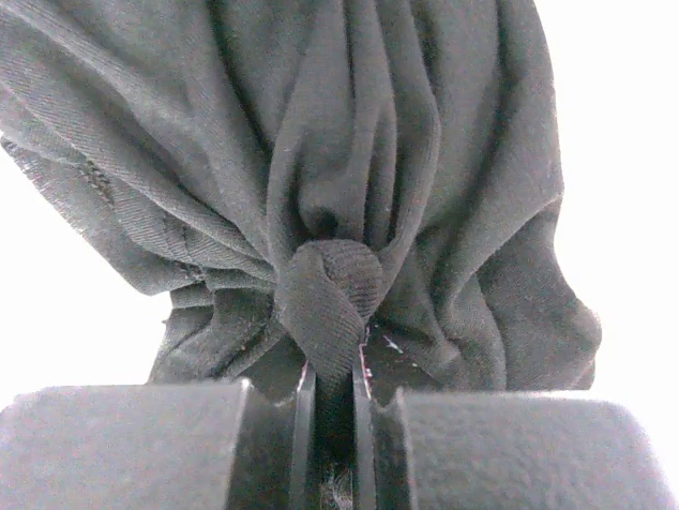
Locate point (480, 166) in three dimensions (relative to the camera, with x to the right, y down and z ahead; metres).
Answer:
(0.046, -0.029, 0.136)

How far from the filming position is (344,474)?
0.092m

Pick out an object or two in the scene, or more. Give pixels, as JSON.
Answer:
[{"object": "black garment", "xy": [329, 287]}]

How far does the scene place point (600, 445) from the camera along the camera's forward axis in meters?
0.031

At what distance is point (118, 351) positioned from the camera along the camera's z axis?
0.162 m

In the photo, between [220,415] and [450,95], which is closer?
[220,415]

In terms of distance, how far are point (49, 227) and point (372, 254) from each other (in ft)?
0.387

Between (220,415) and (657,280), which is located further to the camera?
(657,280)

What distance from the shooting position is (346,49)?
108 mm

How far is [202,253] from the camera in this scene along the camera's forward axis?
0.141m

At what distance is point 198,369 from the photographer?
13.9 cm

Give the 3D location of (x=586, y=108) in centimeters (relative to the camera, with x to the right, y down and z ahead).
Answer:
(8.2, -4.8, 13.8)

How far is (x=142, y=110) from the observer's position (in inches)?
4.88

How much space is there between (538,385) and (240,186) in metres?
0.128

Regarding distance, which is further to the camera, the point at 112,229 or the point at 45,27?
the point at 112,229

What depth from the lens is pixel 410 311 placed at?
0.119 meters

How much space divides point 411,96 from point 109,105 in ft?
0.295

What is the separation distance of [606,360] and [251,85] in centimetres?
16.9
